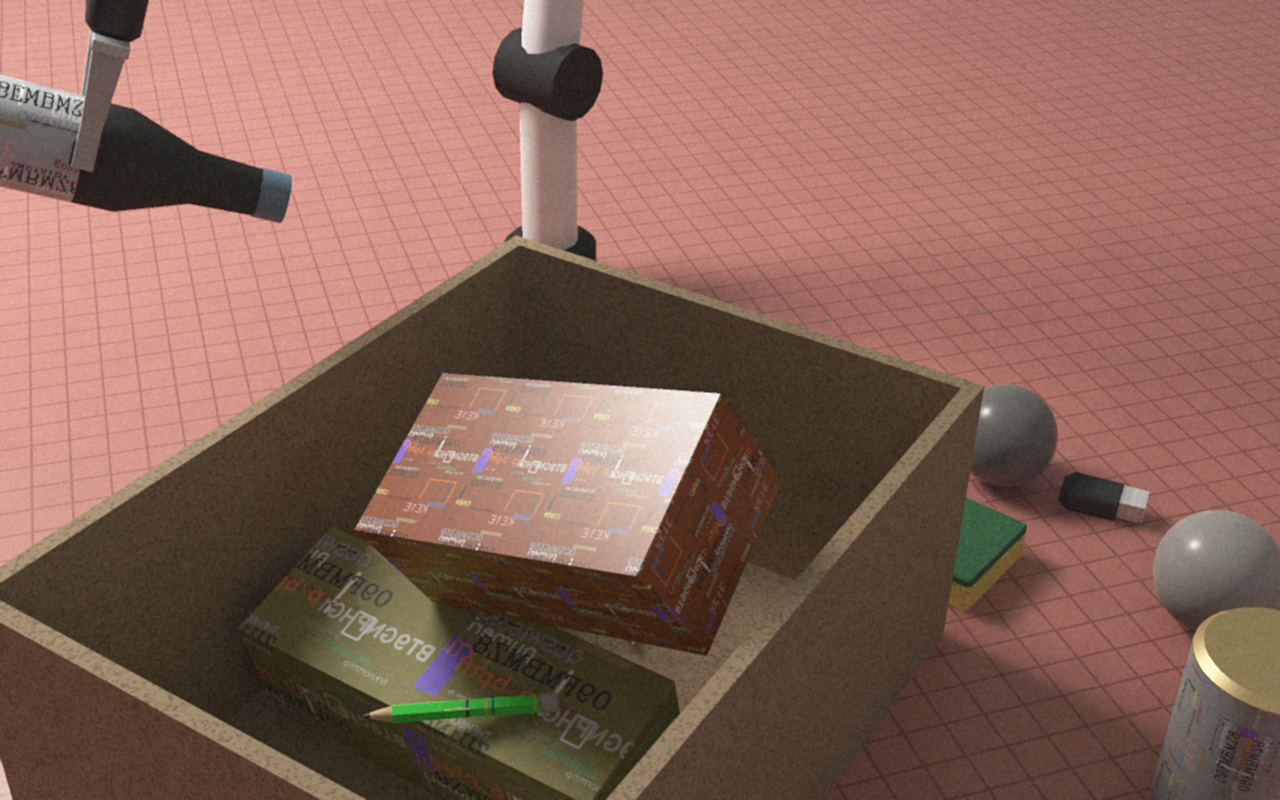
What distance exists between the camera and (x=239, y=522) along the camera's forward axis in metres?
0.788

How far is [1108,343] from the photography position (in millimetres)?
1180

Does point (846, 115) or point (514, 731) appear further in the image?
point (846, 115)

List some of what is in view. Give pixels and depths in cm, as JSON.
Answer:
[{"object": "bottle", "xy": [124, 160], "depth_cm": 86.0}, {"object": "ball", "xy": [1013, 436], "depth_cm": 98.1}]

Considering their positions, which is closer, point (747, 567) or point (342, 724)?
point (342, 724)

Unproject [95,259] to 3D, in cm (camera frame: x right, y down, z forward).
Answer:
(-44.0, -11.4, 126.2)

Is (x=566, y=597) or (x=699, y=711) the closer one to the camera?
(x=699, y=711)

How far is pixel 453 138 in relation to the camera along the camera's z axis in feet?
4.838

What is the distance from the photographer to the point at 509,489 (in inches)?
27.66

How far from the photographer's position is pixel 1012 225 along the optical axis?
1343 mm

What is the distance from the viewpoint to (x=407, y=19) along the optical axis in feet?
5.721

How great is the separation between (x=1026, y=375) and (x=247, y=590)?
0.598m

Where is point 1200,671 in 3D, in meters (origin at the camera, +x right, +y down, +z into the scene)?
(0.262, 0.127, 0.729)

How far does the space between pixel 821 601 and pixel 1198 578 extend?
294 millimetres

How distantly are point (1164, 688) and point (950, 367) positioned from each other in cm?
34.1

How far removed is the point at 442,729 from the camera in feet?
2.384

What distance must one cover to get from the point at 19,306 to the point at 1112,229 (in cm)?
89.6

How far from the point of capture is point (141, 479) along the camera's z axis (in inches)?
28.66
